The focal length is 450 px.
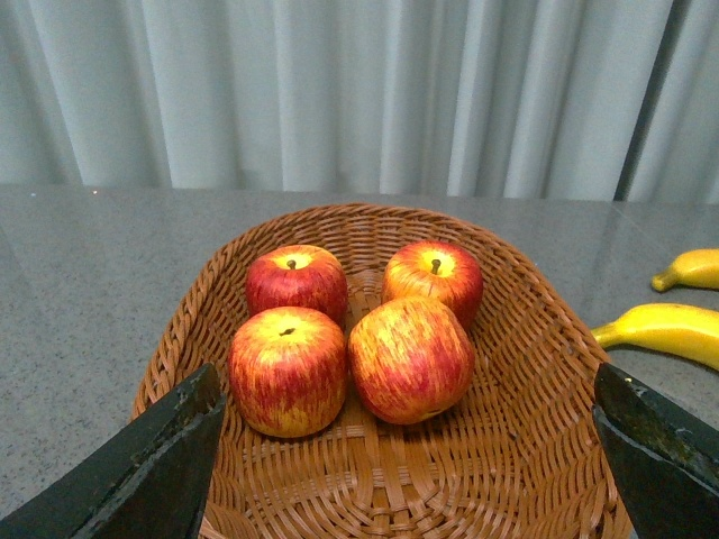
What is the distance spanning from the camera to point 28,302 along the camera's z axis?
0.394 m

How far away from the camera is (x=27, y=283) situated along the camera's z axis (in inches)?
16.60

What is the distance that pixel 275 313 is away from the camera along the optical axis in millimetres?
261

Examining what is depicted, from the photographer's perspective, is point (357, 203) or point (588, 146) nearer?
point (357, 203)

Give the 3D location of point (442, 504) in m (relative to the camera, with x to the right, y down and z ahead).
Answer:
(0.042, 0.115, 0.224)

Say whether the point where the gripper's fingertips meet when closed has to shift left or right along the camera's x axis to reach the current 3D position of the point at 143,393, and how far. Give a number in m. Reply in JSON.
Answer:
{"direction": "left", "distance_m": 0.111}

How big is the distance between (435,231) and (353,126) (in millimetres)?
308

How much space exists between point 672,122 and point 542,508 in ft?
1.957

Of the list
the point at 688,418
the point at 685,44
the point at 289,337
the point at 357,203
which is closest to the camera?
the point at 688,418

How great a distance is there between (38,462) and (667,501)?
30.2 centimetres

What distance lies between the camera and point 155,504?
7.2 cm

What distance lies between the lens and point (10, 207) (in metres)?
0.583

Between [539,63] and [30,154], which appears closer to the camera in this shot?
[539,63]

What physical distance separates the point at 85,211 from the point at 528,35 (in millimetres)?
610

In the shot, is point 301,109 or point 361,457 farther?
point 301,109

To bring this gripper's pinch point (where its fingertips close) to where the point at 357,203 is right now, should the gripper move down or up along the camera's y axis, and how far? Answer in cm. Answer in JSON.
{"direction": "up", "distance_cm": 8.9}

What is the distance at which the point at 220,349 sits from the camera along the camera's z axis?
0.282 metres

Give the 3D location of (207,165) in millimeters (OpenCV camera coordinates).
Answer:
(-217, -158, 640)

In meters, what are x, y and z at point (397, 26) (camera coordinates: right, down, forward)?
(0.046, -0.302, 0.538)

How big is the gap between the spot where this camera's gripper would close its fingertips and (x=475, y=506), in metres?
0.161

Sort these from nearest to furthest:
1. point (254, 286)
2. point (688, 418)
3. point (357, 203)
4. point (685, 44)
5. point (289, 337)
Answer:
point (688, 418)
point (289, 337)
point (254, 286)
point (357, 203)
point (685, 44)

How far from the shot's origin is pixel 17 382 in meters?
0.308

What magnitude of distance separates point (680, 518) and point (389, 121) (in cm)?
58.1

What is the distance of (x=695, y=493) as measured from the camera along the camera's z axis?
0.070 metres

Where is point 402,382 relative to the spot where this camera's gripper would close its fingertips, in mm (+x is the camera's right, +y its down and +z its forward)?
(13, 32, 125)

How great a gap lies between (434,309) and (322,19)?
46.0 centimetres

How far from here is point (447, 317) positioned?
0.248 metres
